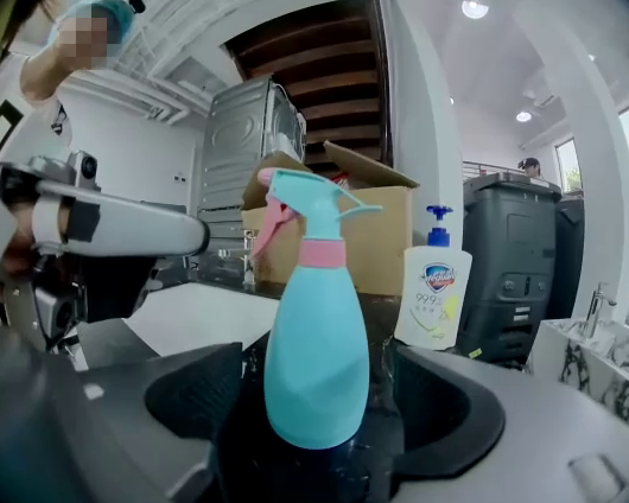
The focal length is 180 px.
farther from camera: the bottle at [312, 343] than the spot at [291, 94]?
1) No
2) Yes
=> 1) No
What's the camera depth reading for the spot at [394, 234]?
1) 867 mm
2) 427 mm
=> 2) 427 mm
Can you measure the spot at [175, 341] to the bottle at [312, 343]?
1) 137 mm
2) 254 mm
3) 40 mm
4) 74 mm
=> 2) 254 mm
